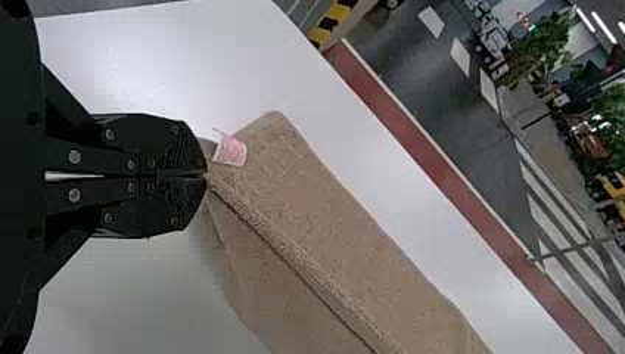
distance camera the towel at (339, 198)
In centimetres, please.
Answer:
40.9
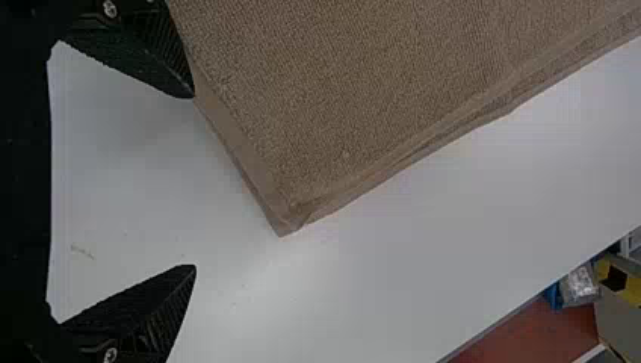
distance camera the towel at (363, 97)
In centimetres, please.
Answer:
22.2
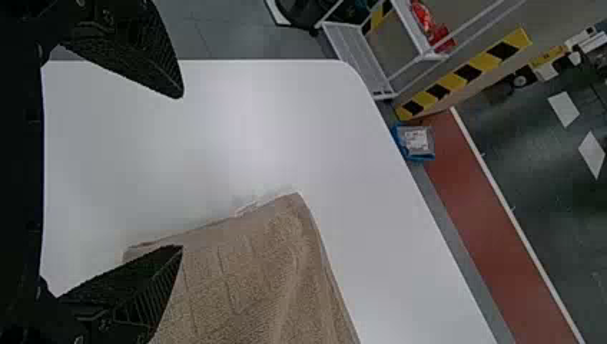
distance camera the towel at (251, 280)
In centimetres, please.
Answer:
25.1
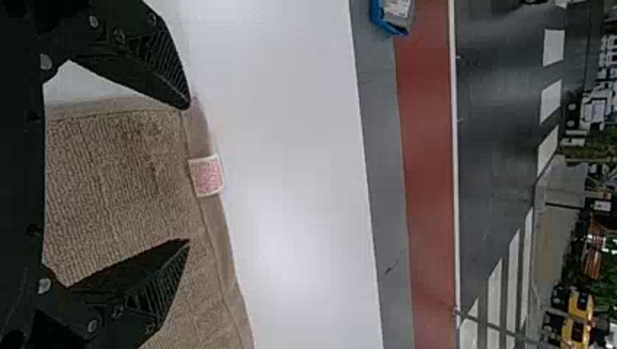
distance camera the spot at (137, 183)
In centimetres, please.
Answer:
19.3
